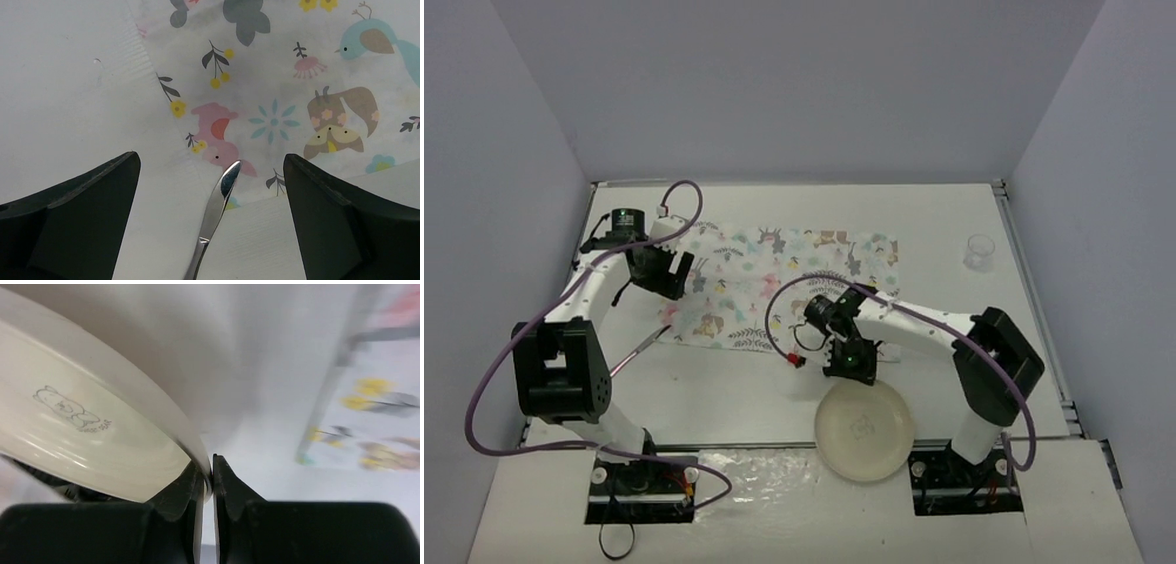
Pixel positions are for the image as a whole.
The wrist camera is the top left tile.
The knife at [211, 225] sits 14 cm from the gripper's fingertips.
